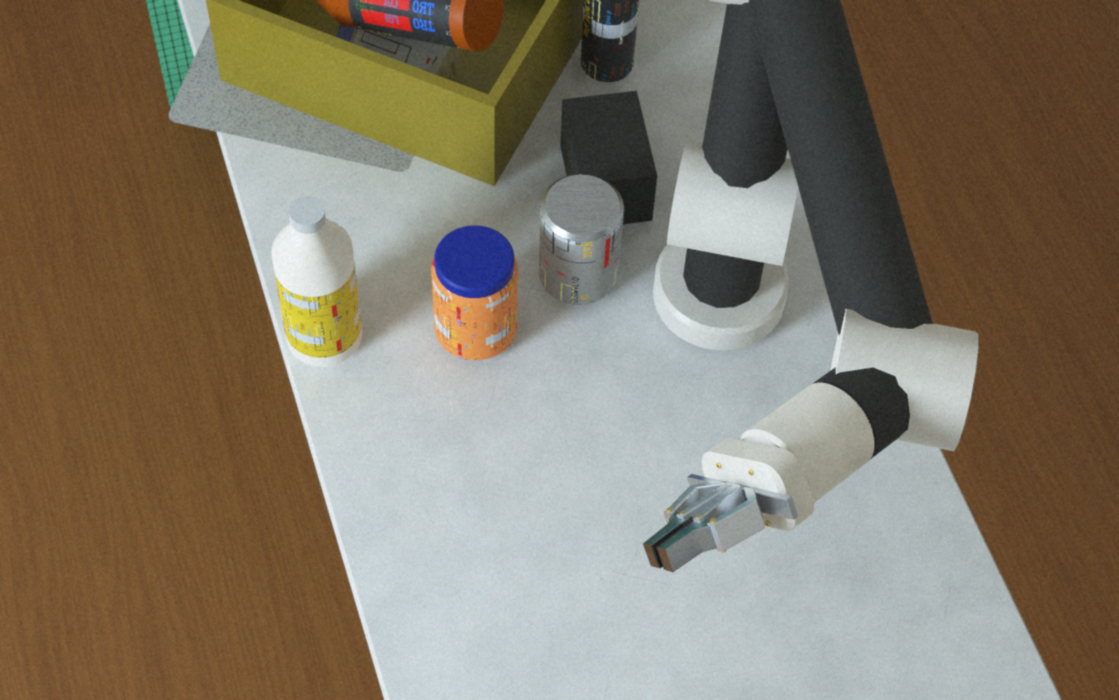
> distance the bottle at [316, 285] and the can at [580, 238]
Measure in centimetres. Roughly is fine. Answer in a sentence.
Measured in 3D, the distance from the bottle at [316, 285] to the can at [580, 238] is 24 cm.
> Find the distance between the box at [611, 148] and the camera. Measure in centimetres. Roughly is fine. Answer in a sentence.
Looking through the camera, the box at [611, 148] is about 186 cm away.
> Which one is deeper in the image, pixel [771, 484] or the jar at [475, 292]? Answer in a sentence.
Comparing pixel [771, 484] and the jar at [475, 292], the more distant object is the jar at [475, 292].
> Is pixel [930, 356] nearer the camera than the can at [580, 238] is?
Yes
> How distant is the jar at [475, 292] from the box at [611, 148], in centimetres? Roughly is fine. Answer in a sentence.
The 3D distance between the box at [611, 148] and the jar at [475, 292] comes to 23 cm.
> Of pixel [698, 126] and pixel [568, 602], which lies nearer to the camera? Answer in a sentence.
Of pixel [698, 126] and pixel [568, 602], the one in front from the camera's view is pixel [568, 602].
